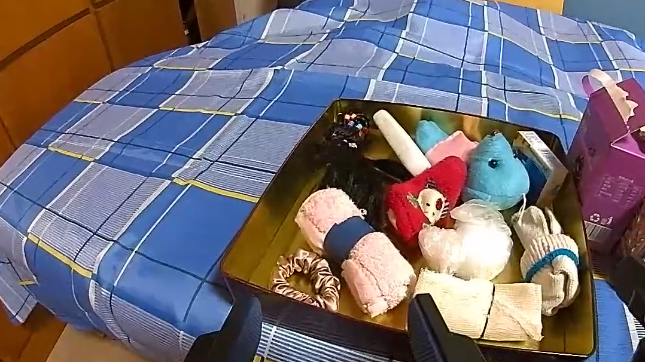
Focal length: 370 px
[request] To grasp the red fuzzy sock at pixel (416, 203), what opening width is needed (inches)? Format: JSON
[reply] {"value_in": 1.8}
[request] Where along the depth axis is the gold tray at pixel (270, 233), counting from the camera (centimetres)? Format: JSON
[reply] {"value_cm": 32.9}
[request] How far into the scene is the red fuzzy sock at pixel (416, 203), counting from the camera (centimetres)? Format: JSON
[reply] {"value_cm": 31.8}
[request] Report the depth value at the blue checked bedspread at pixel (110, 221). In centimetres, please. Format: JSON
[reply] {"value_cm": 37.6}
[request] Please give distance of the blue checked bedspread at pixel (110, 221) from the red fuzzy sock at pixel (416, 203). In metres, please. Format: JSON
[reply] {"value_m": 0.341}
